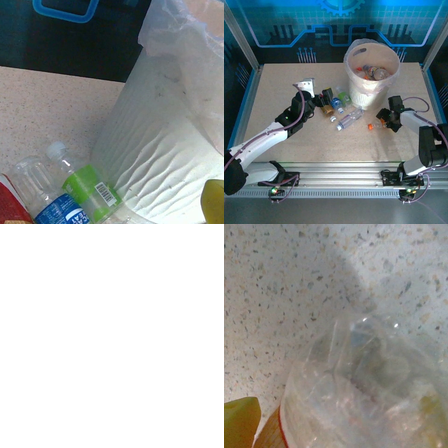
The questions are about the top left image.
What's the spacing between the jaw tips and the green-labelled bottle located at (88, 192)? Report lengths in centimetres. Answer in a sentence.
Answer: The gap is 25.4 cm.
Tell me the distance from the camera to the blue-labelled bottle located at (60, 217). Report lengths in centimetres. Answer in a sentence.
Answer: The camera is 28.9 cm from the blue-labelled bottle located at (60, 217).
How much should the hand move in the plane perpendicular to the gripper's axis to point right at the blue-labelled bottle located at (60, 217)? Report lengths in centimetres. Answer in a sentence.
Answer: The move is 2.9 cm to the left and 18.2 cm down.
